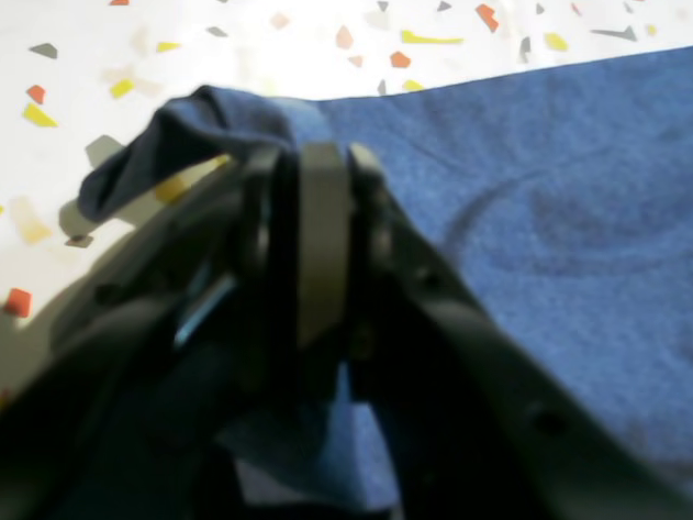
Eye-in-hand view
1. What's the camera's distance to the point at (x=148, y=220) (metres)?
0.182m
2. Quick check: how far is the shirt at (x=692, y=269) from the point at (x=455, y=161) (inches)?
3.5in
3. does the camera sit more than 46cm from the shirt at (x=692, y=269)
no
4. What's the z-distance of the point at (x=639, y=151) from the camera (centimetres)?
22.4cm
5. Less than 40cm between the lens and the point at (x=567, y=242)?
yes
